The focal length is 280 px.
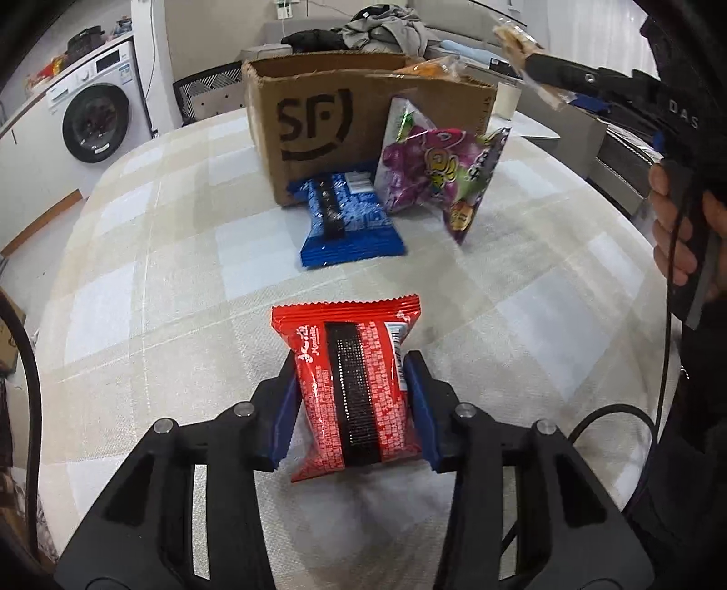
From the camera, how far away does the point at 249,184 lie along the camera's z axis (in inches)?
11.75

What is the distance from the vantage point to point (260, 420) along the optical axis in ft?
0.244

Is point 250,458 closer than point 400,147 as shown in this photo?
Yes

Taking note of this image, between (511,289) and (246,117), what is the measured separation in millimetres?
563

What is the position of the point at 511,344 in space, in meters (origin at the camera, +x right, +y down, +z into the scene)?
(0.114, 0.043, 0.179)

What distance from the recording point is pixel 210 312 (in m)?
0.191

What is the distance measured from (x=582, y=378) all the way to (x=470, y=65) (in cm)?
208.7

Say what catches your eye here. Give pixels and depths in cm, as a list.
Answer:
- blue snack packet (350,226): 21.9 cm
- cardboard box (317,122): 20.3 cm
- checked table (150,282): 20.7 cm
- purple candy bag (432,167): 23.2 cm
- red snack packet (355,386): 10.1 cm

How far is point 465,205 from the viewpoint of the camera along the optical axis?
8.60 inches

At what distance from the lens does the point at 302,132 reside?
0.676ft

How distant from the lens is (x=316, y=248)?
21.9 centimetres

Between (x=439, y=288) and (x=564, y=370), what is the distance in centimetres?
12.3

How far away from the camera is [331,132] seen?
0.215m

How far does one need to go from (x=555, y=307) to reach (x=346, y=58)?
0.401 metres

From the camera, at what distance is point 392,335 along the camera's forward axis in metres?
0.115

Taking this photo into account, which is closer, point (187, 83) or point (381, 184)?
point (381, 184)

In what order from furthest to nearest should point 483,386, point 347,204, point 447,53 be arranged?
1. point 447,53
2. point 347,204
3. point 483,386

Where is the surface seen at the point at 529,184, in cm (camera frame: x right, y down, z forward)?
(25.3, -14.7, 33.0)
